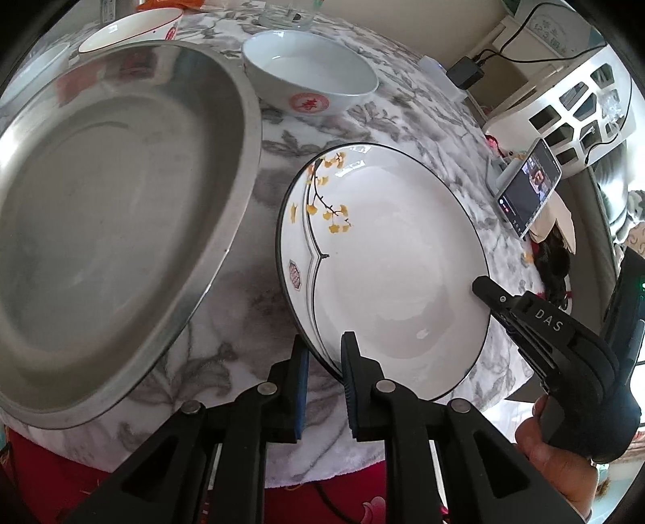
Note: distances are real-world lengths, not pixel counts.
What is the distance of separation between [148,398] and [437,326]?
0.658 feet

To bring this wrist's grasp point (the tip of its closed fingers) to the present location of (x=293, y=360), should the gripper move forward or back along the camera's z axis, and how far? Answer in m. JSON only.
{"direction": "back", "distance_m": 0.034}

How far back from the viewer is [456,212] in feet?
0.628

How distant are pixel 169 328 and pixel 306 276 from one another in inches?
3.36

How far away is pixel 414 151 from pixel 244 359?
0.244 m

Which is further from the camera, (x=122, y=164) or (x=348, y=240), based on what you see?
(x=348, y=240)

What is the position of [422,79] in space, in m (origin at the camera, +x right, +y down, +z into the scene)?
(0.180, -0.353, 0.308)

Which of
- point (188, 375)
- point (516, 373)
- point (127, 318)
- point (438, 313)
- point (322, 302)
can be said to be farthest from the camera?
point (516, 373)

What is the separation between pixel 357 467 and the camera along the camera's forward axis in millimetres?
132

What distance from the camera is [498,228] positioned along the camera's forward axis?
0.257 meters

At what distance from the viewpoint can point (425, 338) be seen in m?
0.167

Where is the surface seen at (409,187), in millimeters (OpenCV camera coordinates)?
(73, -75, 186)

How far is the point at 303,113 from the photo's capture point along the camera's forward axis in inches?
6.06

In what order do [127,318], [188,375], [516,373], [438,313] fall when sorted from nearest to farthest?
[127,318]
[188,375]
[438,313]
[516,373]

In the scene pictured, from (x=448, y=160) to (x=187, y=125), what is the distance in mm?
274

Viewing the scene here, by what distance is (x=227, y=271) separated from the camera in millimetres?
134

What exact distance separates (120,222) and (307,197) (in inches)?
4.46

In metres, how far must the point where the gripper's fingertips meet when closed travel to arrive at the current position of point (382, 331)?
0.051

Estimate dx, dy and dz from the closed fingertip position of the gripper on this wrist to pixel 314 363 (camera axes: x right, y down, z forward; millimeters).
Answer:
(-4, 16, 11)

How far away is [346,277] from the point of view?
0.522 feet

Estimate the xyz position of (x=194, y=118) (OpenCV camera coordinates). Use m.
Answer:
(-0.074, -0.093, 0.109)

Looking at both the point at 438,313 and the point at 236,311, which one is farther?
the point at 438,313

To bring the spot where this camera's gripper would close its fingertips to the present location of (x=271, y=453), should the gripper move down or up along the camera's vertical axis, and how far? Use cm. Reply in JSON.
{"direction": "down", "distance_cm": 6.8}

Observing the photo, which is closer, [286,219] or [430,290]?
[286,219]

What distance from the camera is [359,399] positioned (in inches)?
2.99

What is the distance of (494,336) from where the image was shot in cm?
21.4
